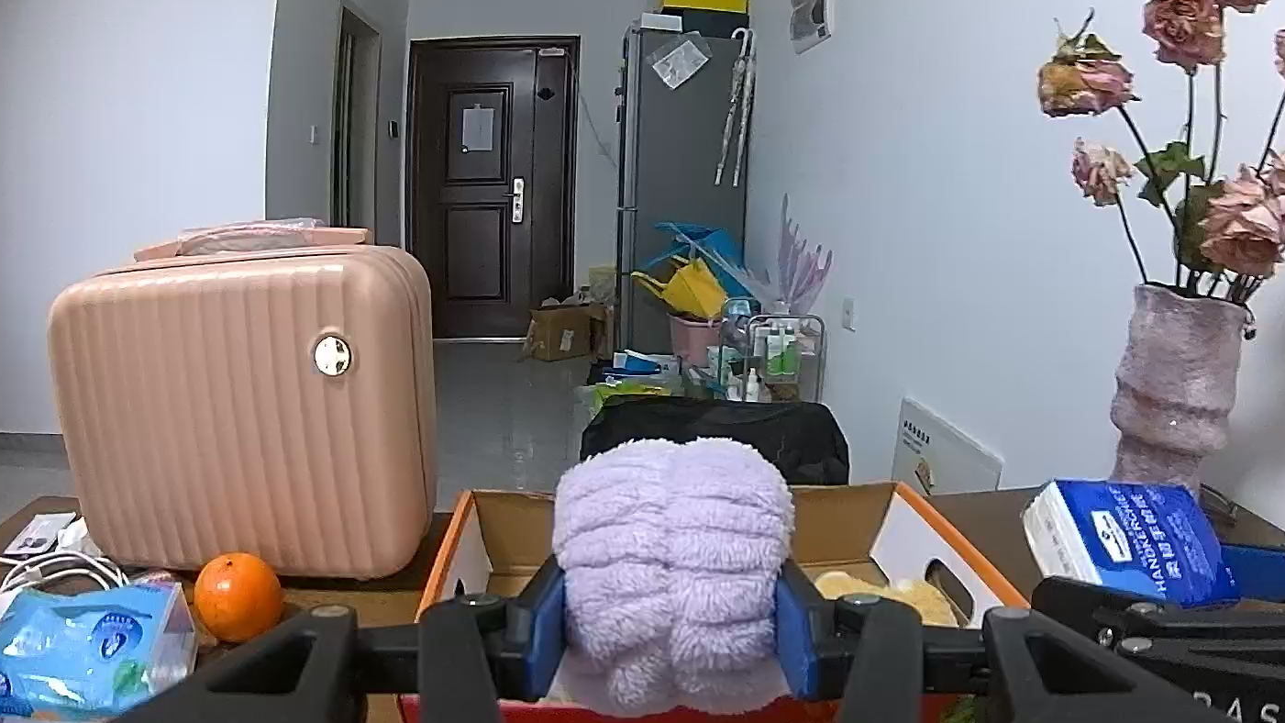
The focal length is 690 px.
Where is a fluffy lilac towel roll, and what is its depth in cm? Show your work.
Pixel: (669, 539)
Opposite edges: (565, 579), (776, 575)
Apparent size = sqrt((776 - 565)**2 + (579 - 575)**2) = 211 px
Actual size ~ 4.2 cm
Distance = focal length * actual size / apparent size = 690 * 4.2 / 211 = 13.7 cm
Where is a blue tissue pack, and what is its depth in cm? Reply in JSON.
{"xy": [1137, 539], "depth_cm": 17.4}
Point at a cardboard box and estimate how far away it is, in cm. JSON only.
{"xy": [872, 530], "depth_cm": 51.8}
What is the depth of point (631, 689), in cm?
12.9
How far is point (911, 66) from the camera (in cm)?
143.3
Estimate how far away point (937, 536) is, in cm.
44.1
